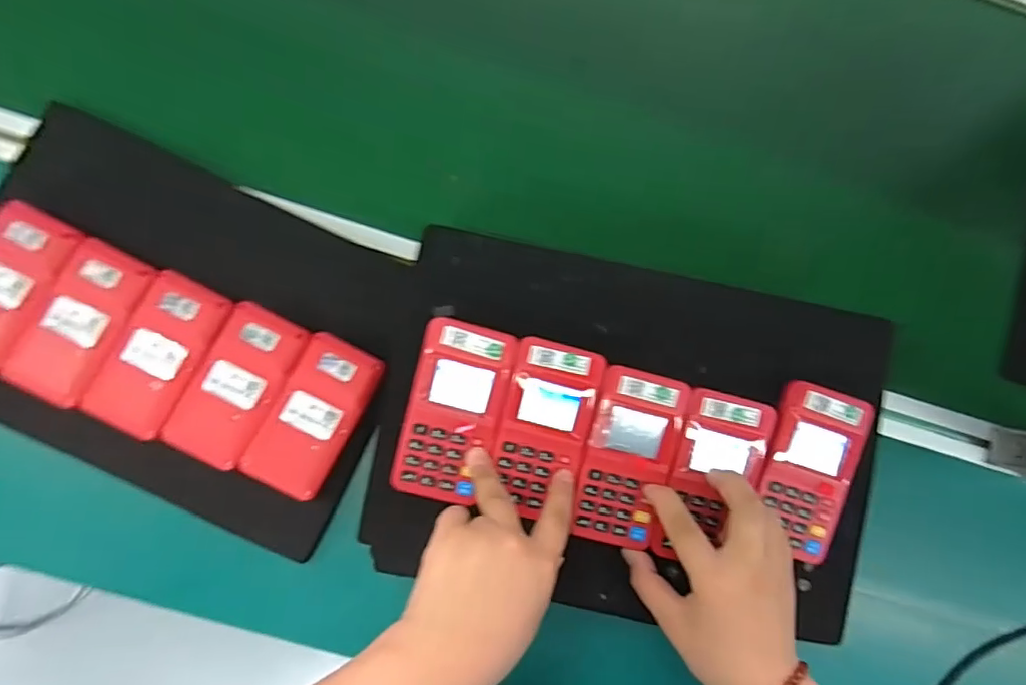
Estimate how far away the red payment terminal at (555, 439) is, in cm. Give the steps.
Edge pixels: (568, 346), (523, 517)
Actual size ~ 12.2 cm
Size in the image = sqrt((568 - 523)**2 + (517 - 346)**2) = 177 px
Focal length ~ 570 px
Distance = focal length * actual size / size in the image = 570 * 12.2 / 177 = 39.3 cm
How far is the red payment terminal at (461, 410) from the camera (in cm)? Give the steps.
Edge pixels: (474, 325), (429, 498)
Actual size ~ 12.2 cm
Size in the image = sqrt((474 - 429)**2 + (498 - 325)**2) = 179 px
Distance = focal length * actual size / size in the image = 570 * 12.2 / 179 = 38.8 cm
